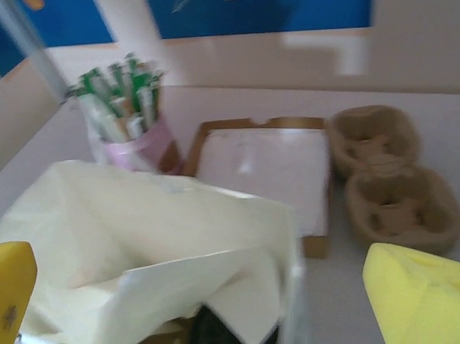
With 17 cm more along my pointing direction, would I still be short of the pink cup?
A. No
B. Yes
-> B
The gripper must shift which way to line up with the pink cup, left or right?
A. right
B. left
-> B
